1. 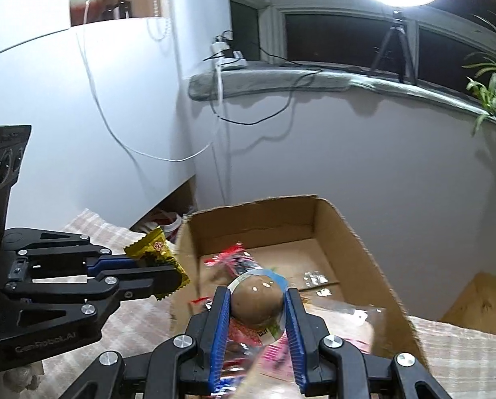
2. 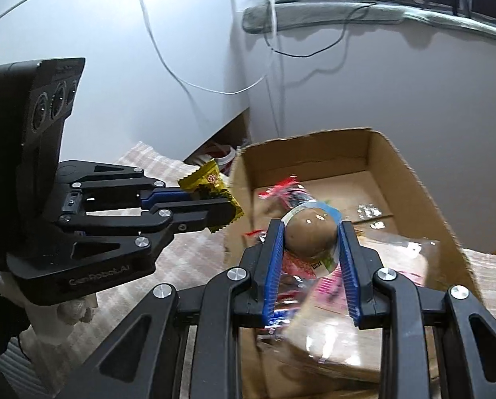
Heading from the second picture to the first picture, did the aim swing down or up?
up
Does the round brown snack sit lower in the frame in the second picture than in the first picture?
no
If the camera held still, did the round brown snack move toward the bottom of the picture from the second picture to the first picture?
yes
